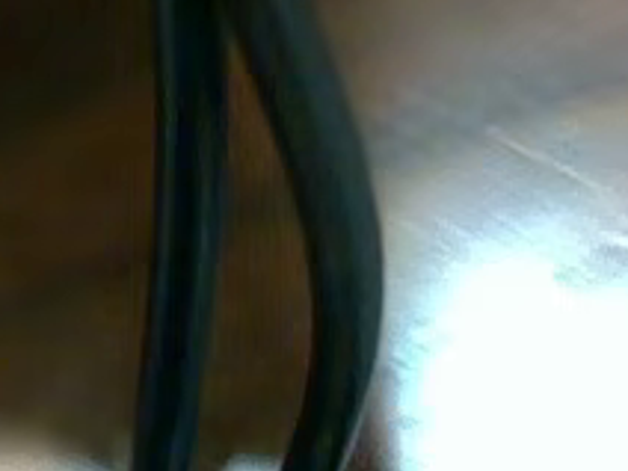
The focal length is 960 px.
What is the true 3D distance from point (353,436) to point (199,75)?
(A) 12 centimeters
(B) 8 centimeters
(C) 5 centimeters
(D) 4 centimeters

D

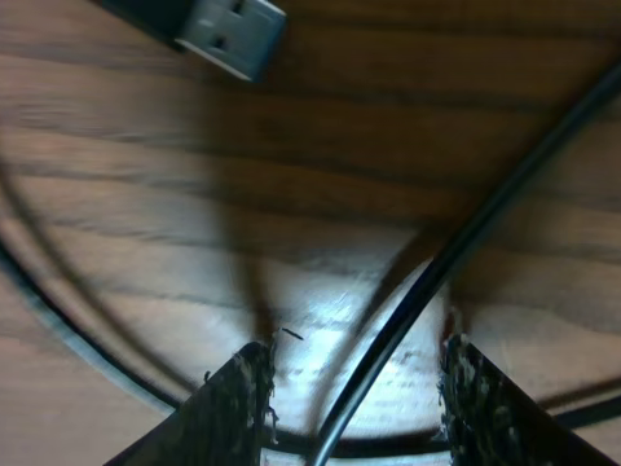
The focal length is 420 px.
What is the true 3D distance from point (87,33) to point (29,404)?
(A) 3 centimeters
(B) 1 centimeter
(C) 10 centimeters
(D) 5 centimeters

C

